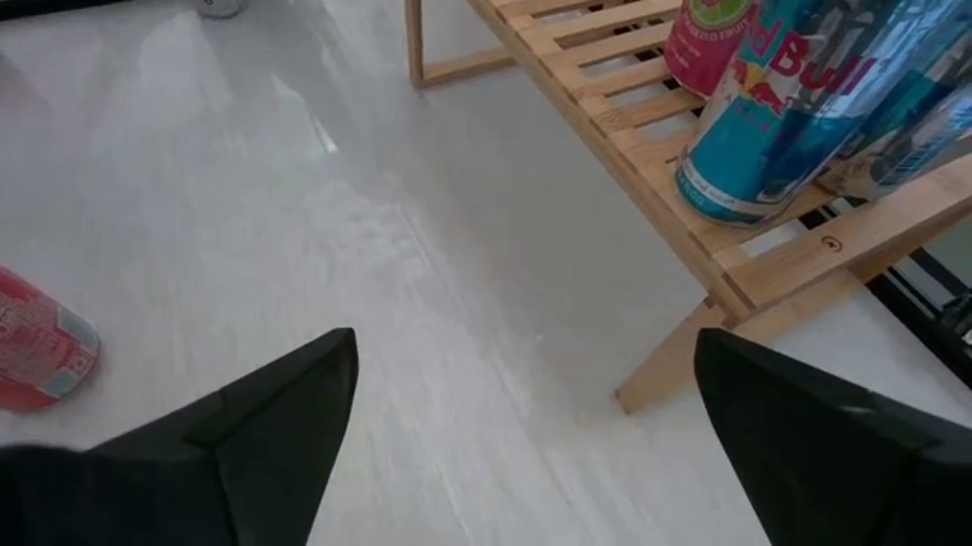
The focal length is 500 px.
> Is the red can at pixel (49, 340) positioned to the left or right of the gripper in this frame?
left
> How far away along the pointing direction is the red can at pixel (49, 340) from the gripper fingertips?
around 164 millimetres
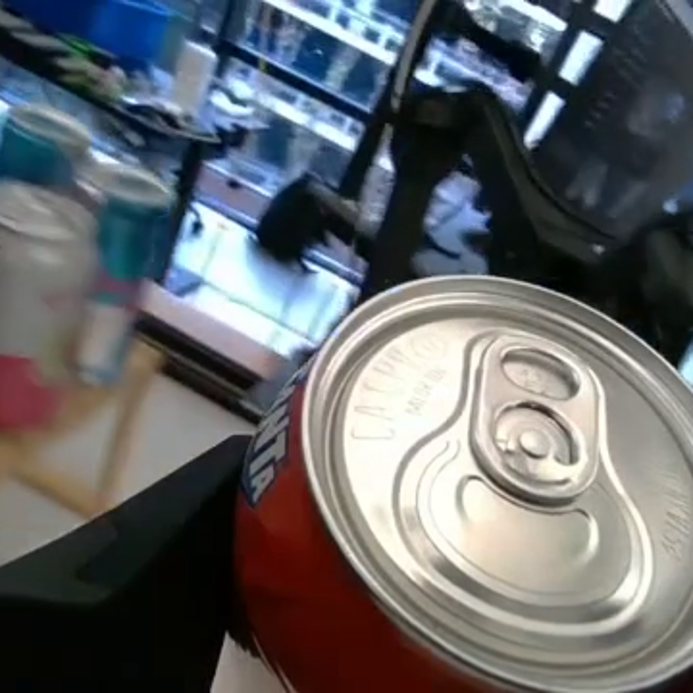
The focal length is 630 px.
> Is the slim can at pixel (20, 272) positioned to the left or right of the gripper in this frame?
left
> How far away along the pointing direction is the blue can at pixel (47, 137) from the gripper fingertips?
around 283 millimetres
